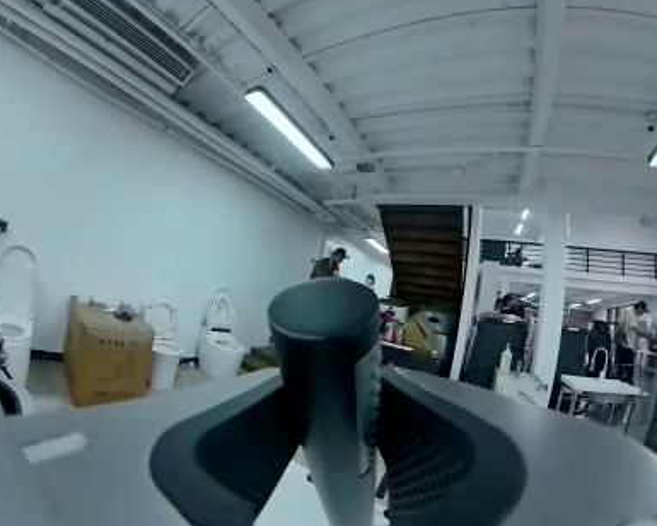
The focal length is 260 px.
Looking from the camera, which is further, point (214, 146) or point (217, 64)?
point (214, 146)

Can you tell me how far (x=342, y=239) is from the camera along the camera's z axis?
5.572 metres

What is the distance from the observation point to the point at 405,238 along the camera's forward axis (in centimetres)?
416.6

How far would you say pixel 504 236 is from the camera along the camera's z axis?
7.407 meters

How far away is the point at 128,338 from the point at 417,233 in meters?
3.876

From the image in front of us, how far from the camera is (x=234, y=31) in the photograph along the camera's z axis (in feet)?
4.684

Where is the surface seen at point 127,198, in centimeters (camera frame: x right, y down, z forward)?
(-201.4, -60.8, 217.6)

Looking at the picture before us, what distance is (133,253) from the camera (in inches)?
91.06

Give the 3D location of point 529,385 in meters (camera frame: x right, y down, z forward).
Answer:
(1.698, 1.073, 1.754)

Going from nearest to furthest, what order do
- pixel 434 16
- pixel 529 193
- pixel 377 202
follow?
pixel 434 16 → pixel 529 193 → pixel 377 202

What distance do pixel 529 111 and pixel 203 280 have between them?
3.777m

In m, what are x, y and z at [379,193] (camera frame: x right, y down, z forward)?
(0.707, -0.957, 3.445)

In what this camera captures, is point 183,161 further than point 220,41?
Yes

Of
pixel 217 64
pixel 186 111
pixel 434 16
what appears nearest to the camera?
pixel 434 16

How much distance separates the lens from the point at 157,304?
7.786ft

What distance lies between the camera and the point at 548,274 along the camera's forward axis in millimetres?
2191

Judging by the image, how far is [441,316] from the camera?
11.734 ft

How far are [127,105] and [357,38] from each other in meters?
2.225

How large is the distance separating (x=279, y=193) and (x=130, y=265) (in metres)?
2.238

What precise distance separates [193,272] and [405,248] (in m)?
3.262

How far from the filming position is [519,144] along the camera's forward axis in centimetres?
193.5

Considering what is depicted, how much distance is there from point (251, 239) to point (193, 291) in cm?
109.3

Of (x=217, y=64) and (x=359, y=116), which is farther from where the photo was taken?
(x=359, y=116)
